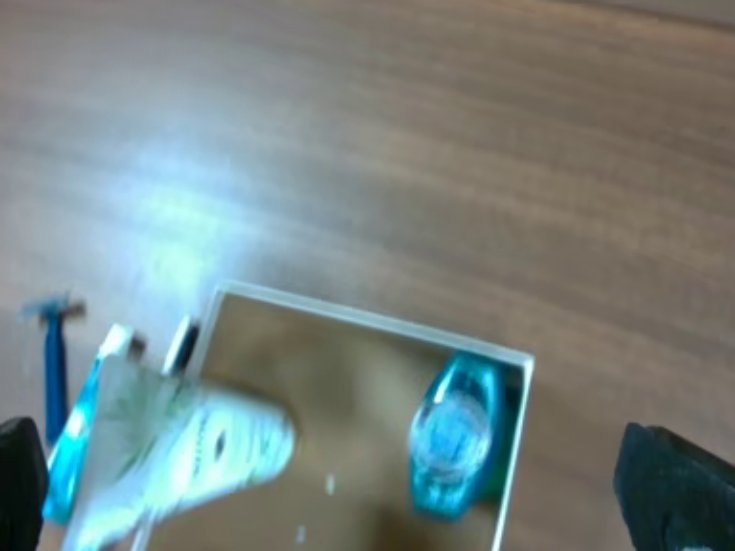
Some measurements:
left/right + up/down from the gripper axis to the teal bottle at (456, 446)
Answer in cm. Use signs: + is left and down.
-4.3, 11.0
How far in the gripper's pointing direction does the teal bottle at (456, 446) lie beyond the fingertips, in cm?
11.4
